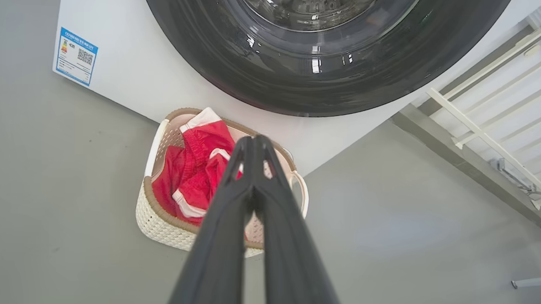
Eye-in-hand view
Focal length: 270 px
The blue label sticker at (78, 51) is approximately 7 centimeters in width.
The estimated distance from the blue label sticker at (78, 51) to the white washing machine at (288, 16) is 39 centimeters.
